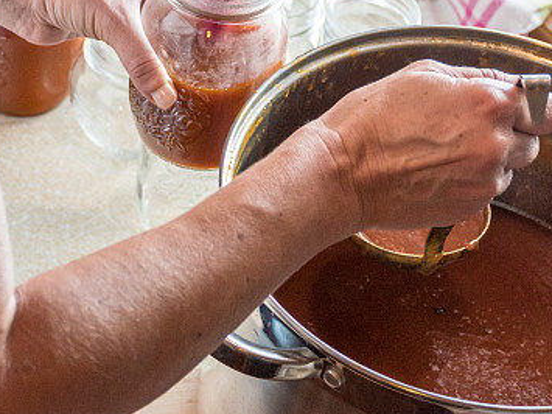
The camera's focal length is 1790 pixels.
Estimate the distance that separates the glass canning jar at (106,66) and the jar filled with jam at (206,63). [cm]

I'd say 13.5 centimetres.

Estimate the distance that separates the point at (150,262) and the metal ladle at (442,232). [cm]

I'd say 20.8 centimetres.

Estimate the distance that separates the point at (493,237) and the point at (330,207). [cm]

I'd say 20.4 centimetres.

